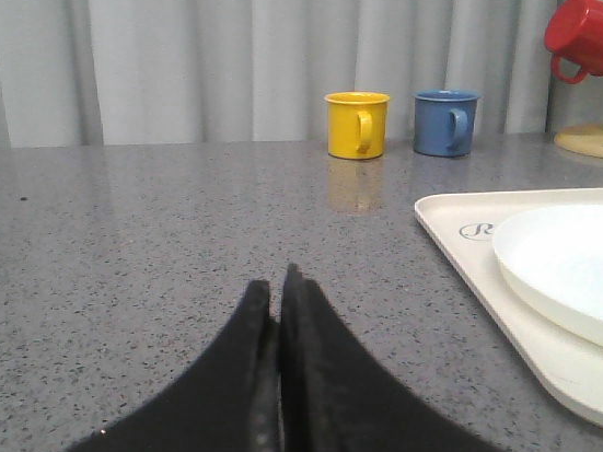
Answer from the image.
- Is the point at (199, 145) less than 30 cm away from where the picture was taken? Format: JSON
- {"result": false}
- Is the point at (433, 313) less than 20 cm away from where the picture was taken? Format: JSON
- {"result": false}
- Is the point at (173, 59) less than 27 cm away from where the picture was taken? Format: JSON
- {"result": false}
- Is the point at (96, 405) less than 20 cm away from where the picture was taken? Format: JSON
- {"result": false}
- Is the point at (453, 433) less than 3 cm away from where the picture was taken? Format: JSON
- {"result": false}
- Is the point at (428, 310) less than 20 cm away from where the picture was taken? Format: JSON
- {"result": false}
